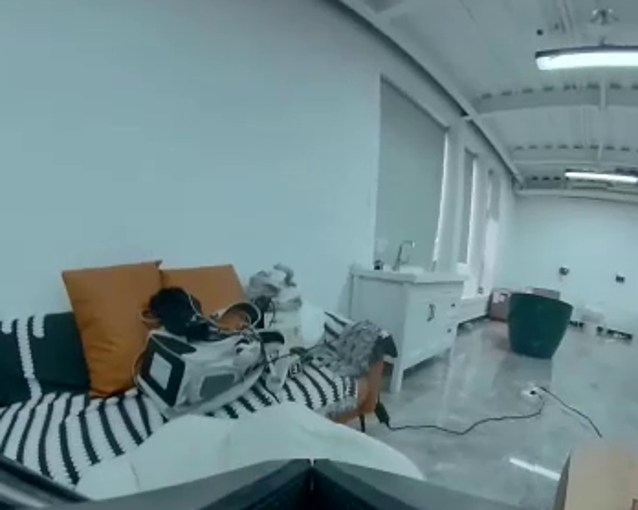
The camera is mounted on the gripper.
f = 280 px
distance from camera to the striped sofa seen at (79, 421), in feet?
Answer: 1.8 feet.
Along the viewing direction, how far away is the spot at (545, 266), in feet?
Answer: 14.2 feet.
From the camera's point of view, is the spot at (165, 263) or the spot at (330, 112) farther away?
Answer: The spot at (330, 112).
Could you estimate how far the spot at (455, 215) is from the camera, in feet?
Answer: 10.6 feet.
hey which is further back, the spot at (442, 435) or the spot at (422, 145)
Answer: The spot at (422, 145).
Estimate the distance from the camera to the spot at (528, 283). I need it in feet.
Answer: 14.7 feet.
Now find how far the striped sofa seen at (79, 421) is from the spot at (455, 215). I need it in feet.
Answer: 12.2 feet.
